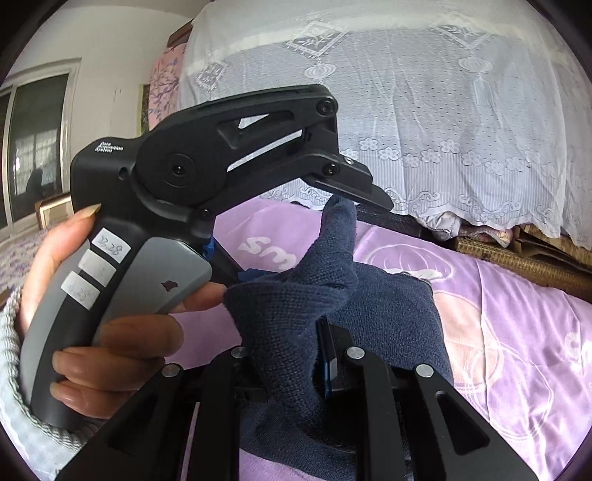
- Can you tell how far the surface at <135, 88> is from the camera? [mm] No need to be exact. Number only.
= 1016
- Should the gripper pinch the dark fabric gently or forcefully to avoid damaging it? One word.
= Gently
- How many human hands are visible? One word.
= One
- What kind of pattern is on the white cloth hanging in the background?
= It has lacy flower and diamond-shaped designs.
